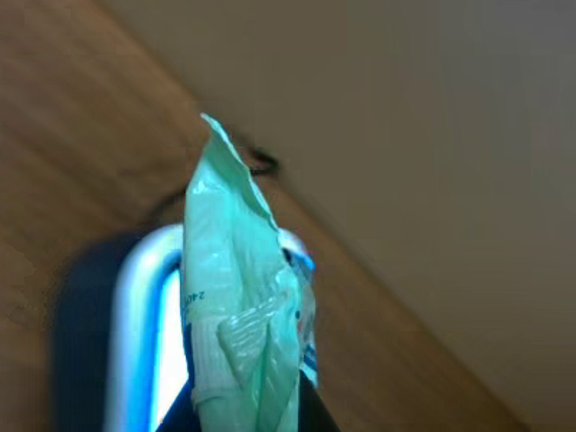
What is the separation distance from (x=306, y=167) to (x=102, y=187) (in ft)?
0.45

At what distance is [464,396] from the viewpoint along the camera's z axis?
510 millimetres

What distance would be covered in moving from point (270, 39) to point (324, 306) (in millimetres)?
196

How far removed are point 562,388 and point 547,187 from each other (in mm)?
315

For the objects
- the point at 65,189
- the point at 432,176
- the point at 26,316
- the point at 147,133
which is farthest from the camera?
the point at 432,176

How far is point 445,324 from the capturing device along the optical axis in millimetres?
448

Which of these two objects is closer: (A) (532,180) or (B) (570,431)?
(A) (532,180)

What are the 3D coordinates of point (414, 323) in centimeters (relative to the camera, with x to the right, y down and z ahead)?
(11.9, 10.2, 45.4)

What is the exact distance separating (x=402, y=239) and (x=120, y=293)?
0.26 metres

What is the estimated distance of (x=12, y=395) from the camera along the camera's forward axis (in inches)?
6.94

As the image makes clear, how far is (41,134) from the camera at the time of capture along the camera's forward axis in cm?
20.8

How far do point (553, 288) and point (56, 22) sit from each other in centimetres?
36.6

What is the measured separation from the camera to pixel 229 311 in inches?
3.21

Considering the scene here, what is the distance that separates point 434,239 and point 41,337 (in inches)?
10.30

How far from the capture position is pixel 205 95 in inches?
11.26

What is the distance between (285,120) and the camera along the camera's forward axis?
0.28 meters

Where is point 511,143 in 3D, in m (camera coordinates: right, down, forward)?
(0.118, -0.038, 0.256)

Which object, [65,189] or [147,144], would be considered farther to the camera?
[147,144]

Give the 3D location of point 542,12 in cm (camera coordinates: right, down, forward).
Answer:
(10.3, -8.3, 19.8)

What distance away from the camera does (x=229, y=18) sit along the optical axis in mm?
236

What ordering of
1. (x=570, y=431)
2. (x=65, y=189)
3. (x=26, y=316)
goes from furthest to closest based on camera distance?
(x=570, y=431)
(x=65, y=189)
(x=26, y=316)

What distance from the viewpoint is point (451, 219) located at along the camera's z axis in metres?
0.32

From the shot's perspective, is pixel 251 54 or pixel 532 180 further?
pixel 532 180
